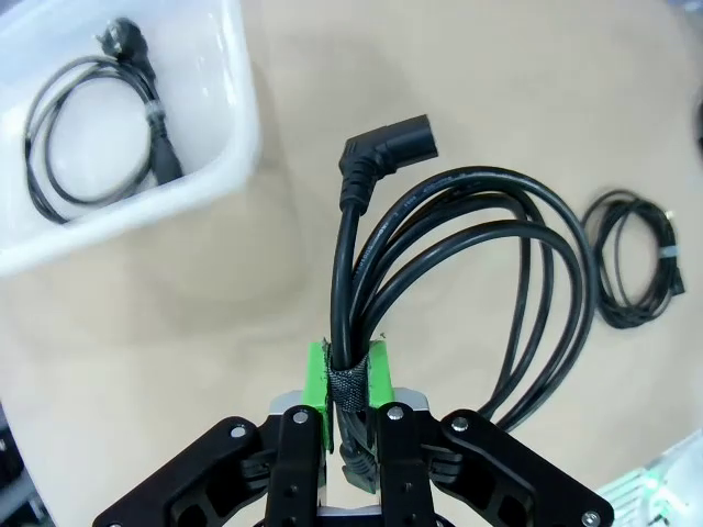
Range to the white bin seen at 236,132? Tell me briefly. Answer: Roughly 31.3 centimeters.
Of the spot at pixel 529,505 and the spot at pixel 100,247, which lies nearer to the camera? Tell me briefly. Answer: The spot at pixel 529,505 is in front.
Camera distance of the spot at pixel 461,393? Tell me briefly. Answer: Somewhere near 34.3 centimeters.
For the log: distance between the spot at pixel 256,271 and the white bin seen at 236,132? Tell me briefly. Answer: My estimate is 12.0 centimeters.
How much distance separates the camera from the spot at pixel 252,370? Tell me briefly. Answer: It's 33.1 centimeters away.
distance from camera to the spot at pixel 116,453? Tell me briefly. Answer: Roughly 32.6 centimeters.
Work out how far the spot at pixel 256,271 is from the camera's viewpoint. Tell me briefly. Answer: Somewhere near 32.8 centimeters.
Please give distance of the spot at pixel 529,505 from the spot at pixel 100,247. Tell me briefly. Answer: 37.4 centimeters
